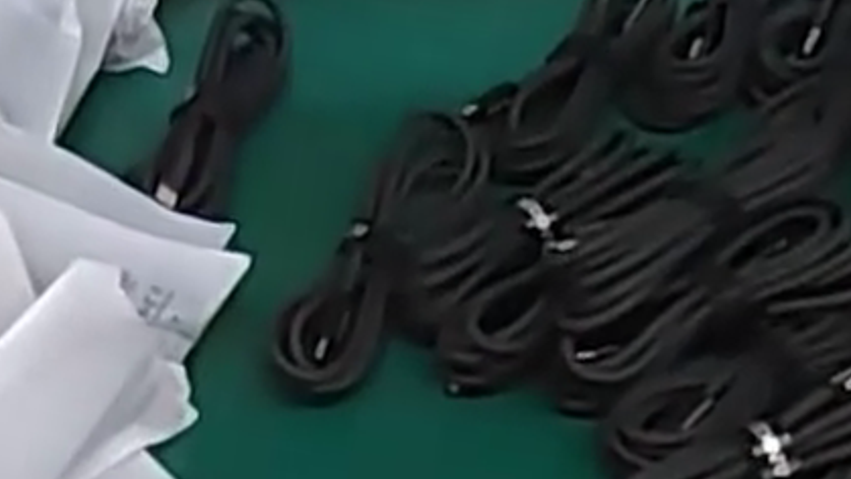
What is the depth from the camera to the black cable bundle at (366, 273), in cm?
50.6
